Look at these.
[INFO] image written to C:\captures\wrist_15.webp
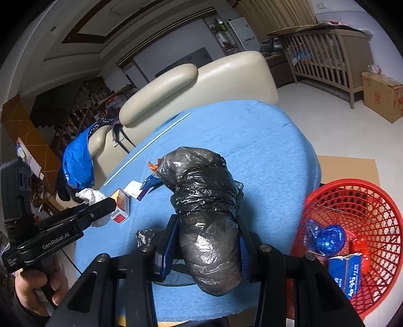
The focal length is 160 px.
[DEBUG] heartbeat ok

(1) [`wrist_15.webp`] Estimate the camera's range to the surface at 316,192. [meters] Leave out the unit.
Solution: 0.210
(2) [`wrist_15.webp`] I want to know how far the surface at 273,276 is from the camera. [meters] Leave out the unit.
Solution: 0.052
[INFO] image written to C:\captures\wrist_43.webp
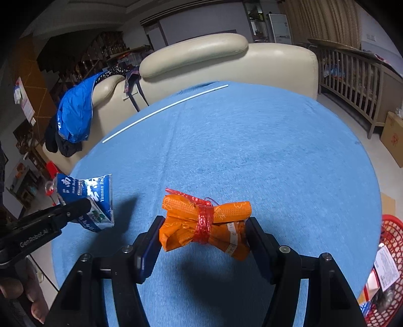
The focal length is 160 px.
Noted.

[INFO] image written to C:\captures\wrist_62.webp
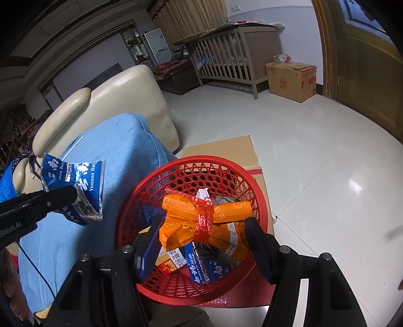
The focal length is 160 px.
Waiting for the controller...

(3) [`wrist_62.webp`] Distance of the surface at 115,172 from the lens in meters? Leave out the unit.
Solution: 0.253
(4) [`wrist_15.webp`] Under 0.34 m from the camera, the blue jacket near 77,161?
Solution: No
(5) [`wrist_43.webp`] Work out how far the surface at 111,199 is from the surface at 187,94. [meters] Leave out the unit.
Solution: 0.565
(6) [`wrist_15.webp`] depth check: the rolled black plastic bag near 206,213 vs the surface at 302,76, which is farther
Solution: surface at 302,76
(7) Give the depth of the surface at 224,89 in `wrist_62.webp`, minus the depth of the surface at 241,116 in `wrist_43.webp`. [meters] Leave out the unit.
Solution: 1.573
